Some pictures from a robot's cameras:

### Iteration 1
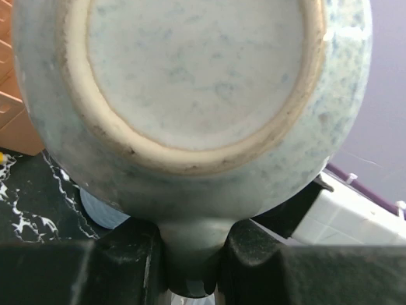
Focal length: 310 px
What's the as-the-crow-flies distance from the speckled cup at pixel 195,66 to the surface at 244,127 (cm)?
Best guess: 2.0 centimetres.
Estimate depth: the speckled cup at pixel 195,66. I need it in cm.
Depth: 7.6 centimetres.
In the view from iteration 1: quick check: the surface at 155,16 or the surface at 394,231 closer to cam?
The surface at 155,16 is nearer the lens.

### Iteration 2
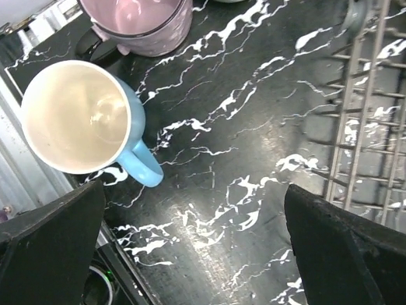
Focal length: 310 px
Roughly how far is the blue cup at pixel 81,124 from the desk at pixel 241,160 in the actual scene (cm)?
I'd say 16.5 centimetres.
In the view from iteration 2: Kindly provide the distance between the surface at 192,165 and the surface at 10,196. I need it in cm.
About 20.8 centimetres, straight-line.
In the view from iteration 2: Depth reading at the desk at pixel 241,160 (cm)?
Roughly 32.2 centimetres.
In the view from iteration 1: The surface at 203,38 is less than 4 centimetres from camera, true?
no
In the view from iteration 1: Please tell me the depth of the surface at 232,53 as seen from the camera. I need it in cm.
Roughly 7.6 centimetres.
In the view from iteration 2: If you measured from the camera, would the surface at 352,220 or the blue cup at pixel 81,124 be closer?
The nearer one is the surface at 352,220.
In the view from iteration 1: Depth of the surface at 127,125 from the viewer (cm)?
The depth is 7.6 centimetres.
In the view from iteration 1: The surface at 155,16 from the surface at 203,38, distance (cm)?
Around 1.3 centimetres.
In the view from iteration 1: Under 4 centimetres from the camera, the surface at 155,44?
no
